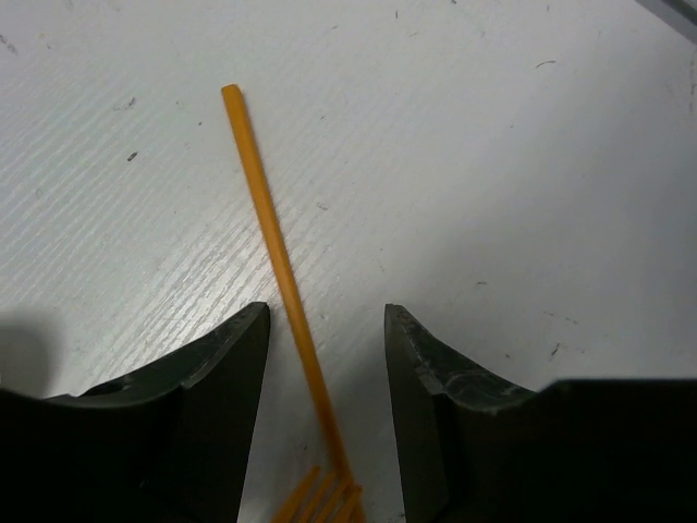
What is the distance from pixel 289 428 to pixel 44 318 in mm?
93

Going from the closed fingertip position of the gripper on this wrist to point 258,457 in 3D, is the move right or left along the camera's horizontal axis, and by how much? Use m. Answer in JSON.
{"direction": "left", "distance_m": 0.023}

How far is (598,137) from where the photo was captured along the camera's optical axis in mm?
172

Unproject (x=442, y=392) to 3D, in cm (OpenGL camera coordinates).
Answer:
(1.8, -2.2, -7.4)

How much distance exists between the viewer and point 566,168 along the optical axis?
0.169m

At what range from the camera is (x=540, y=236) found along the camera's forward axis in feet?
0.539

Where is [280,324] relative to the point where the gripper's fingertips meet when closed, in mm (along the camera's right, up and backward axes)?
(-16, -4, -3)

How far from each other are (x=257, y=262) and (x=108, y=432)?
108 millimetres

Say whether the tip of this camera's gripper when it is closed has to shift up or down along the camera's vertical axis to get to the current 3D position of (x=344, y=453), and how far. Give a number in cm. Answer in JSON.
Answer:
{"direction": "down", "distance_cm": 4.8}

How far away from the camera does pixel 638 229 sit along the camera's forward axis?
0.550ft

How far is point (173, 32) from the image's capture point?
167 mm

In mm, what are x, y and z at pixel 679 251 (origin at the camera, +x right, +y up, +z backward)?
(134, 6, -168)

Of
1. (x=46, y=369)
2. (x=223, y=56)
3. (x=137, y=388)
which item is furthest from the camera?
(x=223, y=56)

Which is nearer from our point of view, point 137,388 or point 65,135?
point 137,388

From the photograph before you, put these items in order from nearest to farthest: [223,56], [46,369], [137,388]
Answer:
[137,388]
[46,369]
[223,56]

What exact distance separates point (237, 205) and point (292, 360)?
0.196ft

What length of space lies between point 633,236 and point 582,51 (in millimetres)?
81

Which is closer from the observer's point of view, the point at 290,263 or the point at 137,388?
the point at 137,388

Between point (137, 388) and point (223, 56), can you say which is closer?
point (137, 388)

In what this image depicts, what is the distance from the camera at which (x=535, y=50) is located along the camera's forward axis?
0.579ft

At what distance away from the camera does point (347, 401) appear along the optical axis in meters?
0.150

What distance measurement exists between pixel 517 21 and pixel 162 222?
0.166 meters

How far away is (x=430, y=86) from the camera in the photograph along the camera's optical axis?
0.560 feet

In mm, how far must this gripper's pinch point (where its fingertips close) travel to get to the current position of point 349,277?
17

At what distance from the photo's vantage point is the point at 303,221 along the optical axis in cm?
15.9

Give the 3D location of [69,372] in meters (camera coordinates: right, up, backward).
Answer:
(-0.093, -0.036, -0.145)

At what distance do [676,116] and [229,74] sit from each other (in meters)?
0.185
